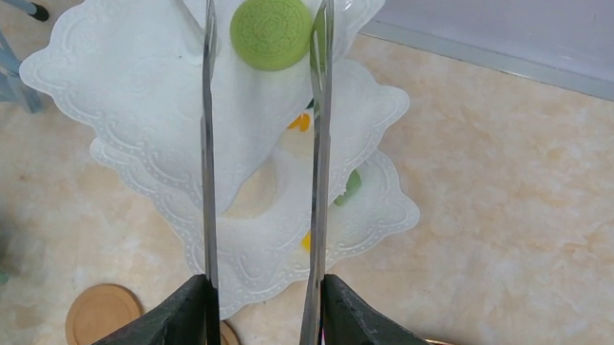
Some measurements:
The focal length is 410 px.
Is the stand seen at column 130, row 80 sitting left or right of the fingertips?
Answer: For the stand seen at column 130, row 80, it's left.
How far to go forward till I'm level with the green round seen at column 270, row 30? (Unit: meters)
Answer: Around 0.135 m forward.
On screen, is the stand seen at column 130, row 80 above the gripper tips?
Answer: Yes.
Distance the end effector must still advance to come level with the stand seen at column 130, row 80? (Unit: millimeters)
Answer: 127 mm more.
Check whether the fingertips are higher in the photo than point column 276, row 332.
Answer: Yes.
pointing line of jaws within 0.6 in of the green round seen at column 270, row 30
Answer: No
